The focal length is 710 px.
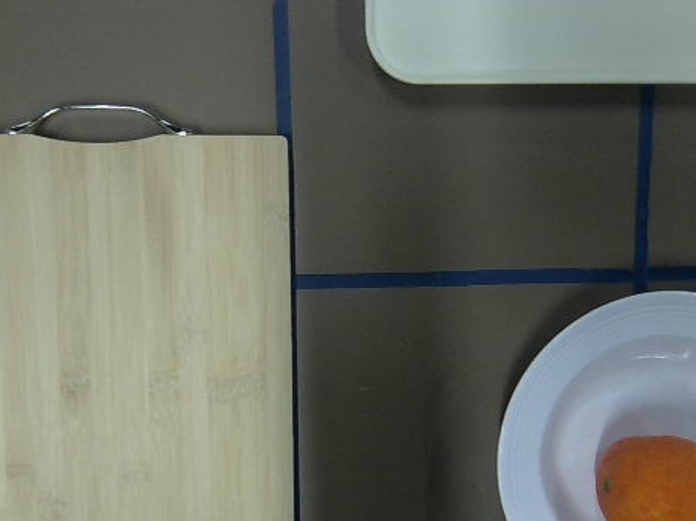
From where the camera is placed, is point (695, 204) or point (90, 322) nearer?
point (90, 322)

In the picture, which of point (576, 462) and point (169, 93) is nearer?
point (169, 93)

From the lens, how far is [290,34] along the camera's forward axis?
461 mm

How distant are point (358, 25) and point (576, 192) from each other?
0.599ft

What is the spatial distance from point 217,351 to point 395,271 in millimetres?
130

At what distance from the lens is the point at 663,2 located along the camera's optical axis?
1.579 feet

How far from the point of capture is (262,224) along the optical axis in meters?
0.45

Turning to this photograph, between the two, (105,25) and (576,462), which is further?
(576,462)

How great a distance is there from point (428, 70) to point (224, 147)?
14.0cm

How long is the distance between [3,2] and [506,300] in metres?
0.38

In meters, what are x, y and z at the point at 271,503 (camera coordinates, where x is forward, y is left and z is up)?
(0.464, 0.051, -0.163)

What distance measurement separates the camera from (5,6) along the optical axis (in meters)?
0.44

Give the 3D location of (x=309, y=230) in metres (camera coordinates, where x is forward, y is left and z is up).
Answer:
(0.470, 0.025, 0.020)

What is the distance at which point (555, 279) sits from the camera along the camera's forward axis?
0.49 meters

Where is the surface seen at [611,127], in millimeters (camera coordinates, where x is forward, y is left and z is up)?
(486, -175, 89)

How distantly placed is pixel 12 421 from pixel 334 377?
0.694ft

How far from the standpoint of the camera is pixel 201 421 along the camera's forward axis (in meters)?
0.45

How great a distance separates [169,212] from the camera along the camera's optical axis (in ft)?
1.46

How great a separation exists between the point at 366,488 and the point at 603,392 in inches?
6.94

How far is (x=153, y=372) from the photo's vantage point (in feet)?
1.47

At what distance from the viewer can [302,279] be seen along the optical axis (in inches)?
18.52
